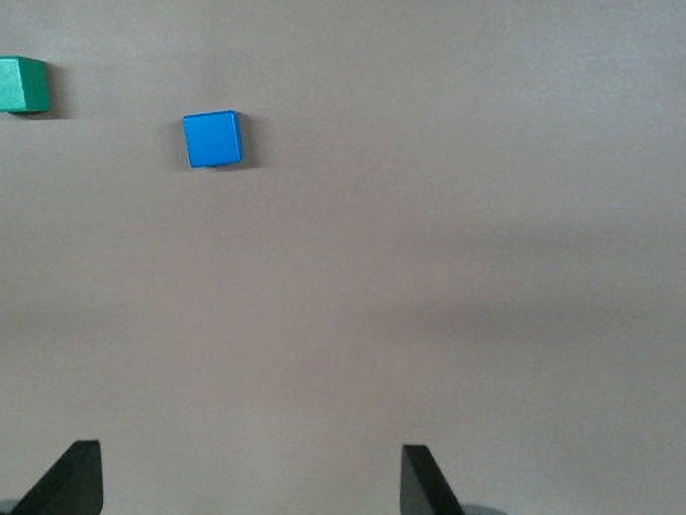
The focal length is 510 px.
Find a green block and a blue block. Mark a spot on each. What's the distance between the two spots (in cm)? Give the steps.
Green block: pixel (9, 86), depth: about 47.9 cm
Blue block: pixel (215, 139), depth: about 49.6 cm
Offset in the image plane: about 19.9 cm
Depth offset = 49.6 - 47.9 = 1.7 cm
Straight-line distance = sqrt(offset in the image plane^2 + depth offset^2) = sqrt(19.9^2 + 1.7^2) = 20.0 cm
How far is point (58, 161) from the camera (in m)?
0.547
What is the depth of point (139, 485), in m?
0.665
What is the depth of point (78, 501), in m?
0.133
